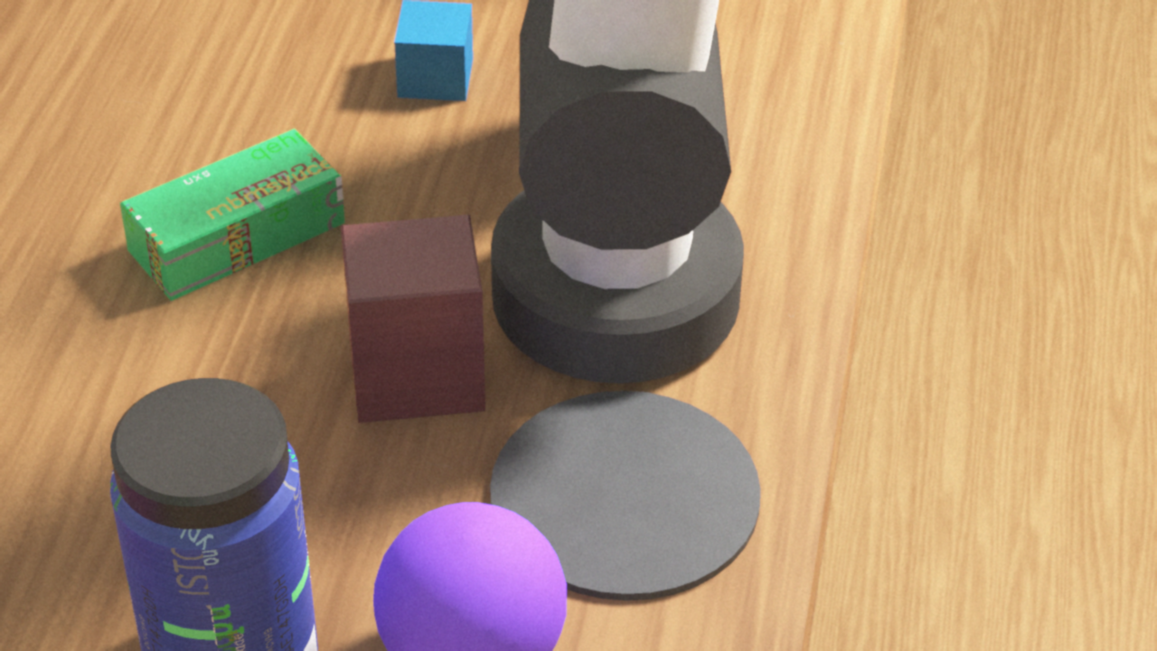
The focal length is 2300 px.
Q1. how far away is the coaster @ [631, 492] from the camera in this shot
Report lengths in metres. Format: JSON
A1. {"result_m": 0.867}

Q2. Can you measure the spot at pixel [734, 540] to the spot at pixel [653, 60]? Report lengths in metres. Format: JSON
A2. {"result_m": 0.179}

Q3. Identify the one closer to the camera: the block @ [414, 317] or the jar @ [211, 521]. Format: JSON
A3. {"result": "jar"}

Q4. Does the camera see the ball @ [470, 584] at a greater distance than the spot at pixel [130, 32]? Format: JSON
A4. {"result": false}

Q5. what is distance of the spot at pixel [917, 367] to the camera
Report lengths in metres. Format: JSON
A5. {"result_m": 1.870}

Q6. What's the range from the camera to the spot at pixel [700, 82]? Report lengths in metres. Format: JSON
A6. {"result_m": 0.840}

